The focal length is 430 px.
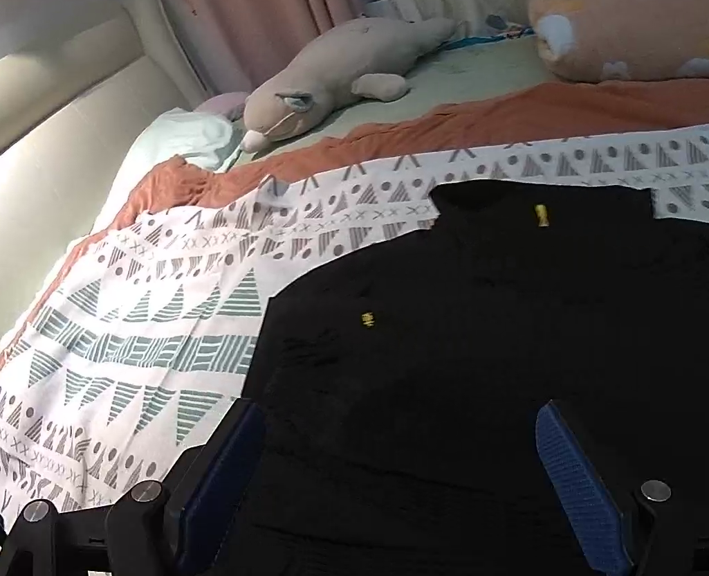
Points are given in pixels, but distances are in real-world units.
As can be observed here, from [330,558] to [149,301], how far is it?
531 millimetres

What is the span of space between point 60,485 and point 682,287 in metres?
0.692

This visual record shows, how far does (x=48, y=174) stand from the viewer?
0.892m

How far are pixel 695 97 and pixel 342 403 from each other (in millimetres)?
634

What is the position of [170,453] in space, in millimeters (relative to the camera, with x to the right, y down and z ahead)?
(-189, 165, 389)

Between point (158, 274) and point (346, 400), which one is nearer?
point (346, 400)

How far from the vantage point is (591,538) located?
0.066m

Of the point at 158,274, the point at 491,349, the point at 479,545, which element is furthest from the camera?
the point at 158,274

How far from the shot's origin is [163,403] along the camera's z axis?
45.3cm

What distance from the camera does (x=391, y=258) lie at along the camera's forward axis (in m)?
0.438

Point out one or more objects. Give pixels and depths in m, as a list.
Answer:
- bedspread (144, 324): 0.604 m
- orange plush pillow (669, 19): 0.484 m
- grey plush animal (324, 82): 0.910 m

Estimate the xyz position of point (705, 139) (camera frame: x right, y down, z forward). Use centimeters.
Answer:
(41.9, -18.5, 37.5)

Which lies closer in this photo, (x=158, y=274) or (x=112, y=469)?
(x=112, y=469)

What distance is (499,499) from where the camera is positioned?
22.8 centimetres

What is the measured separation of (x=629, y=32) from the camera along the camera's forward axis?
529 millimetres

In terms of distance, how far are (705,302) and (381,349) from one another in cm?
26.6

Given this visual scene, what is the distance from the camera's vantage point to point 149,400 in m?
0.469

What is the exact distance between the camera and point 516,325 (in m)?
0.317
